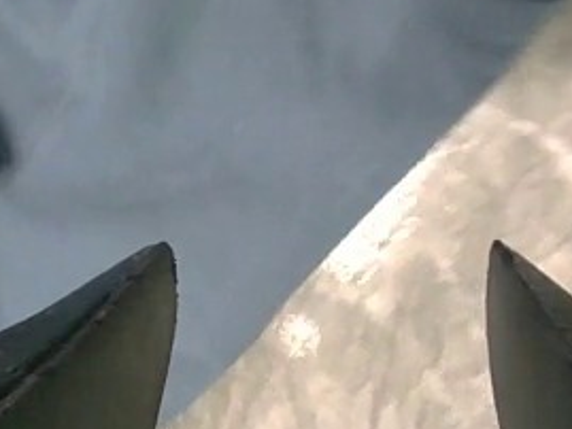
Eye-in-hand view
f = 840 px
Please tell me the depth of the shirt near 88,22 as seen from the camera. Report lengths in m. Leave out the unit.
0.218
Based on this photo, what's the distance between pixel 64,139 and the shirt near 88,22? Report lengths in m. Leave out the unit.
0.049
i need the depth for pixel 64,139
Report lengths in m. Leave out the unit.
0.256
Pixel 7,117 vs pixel 530,228: is the first one farther from the camera? Answer yes or no.
yes
